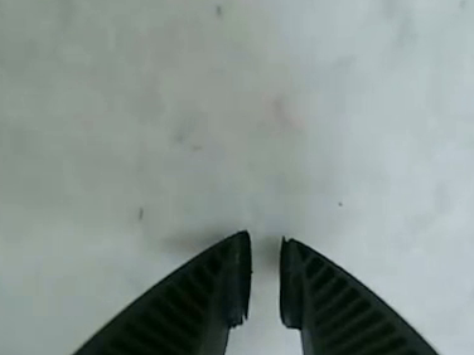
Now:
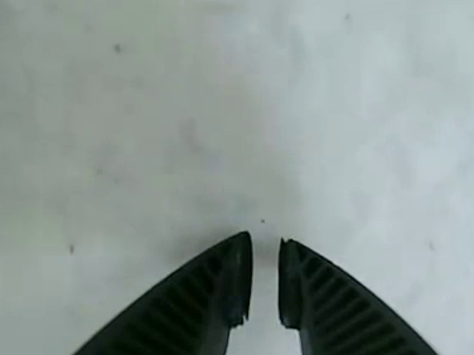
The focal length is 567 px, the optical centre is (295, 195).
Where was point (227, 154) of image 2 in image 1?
[311, 131]
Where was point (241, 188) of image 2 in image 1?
[320, 167]
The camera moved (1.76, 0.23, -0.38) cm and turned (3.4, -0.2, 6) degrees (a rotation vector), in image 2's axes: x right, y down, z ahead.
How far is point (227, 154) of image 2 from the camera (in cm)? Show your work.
Same point in image 1: (311, 131)
Lens distortion: small
Corrected for the turn = (311, 131) rotated by (-3.4, 0.2, -6) degrees = (308, 163)
Parallax in x = 308 - 227 = 81 px
Pixels from centre = 308 - 295 = 13 px
Depth = (focal length * move right - pixels from centre * move ahead) / parallax = (567 * 1.76 - 13 * (-0.38)) / 81 = (997.92 - (-4.94)) / 81 = 1002.86 / 81 = 12.4 cm
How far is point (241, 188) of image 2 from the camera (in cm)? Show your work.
Same point in image 1: (320, 167)
Lens distortion: small
Corrected for the turn = (320, 167) rotated by (-3.4, 0.2, -6) degrees = (321, 198)
Parallax in x = 321 - 241 = 80 px
Pixels from centre = 321 - 295 = 26 px
Depth = (focal length * move right - pixels from centre * move ahead) / parallax = (567 * 1.76 - 26 * (-0.38)) / 80 = (997.92 - (-9.88)) / 80 = 1007.8 / 80 = 12.6 cm
